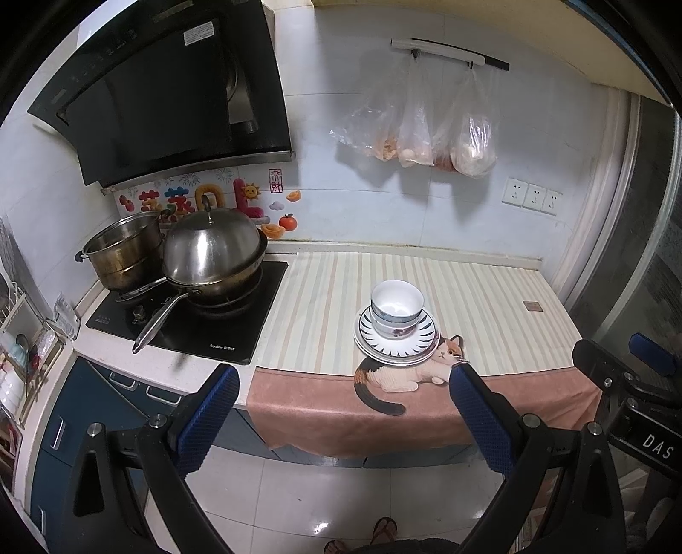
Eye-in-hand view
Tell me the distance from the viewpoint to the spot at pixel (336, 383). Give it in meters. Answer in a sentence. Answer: Looking through the camera, the spot at pixel (336, 383) is about 0.510 meters away.
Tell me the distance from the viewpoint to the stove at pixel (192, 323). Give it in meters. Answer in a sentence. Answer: Looking through the camera, the stove at pixel (192, 323) is about 0.612 meters away.
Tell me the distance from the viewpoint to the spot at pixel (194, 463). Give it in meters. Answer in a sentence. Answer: Looking through the camera, the spot at pixel (194, 463) is about 0.066 meters away.
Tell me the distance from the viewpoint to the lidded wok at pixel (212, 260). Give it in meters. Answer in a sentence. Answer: Looking through the camera, the lidded wok at pixel (212, 260) is about 0.533 meters away.
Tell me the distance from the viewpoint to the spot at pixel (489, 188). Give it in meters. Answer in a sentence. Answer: Looking through the camera, the spot at pixel (489, 188) is about 0.680 meters away.
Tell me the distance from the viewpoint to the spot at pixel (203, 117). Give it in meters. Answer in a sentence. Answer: Looking through the camera, the spot at pixel (203, 117) is about 0.402 meters away.
